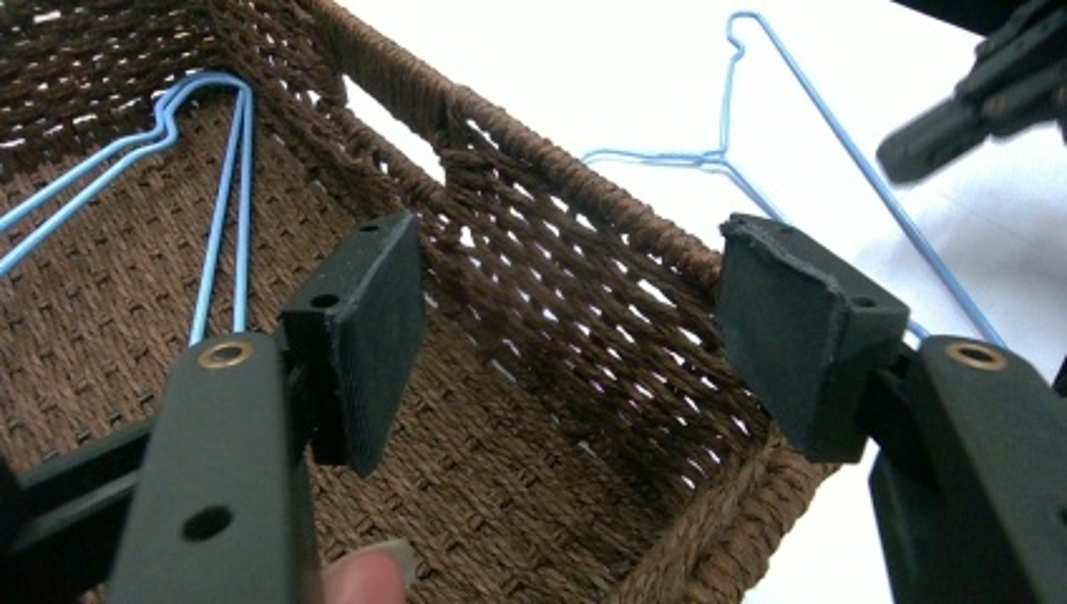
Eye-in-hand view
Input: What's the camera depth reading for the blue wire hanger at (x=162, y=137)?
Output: Along the camera's viewing axis, the blue wire hanger at (x=162, y=137) is 291 mm out.
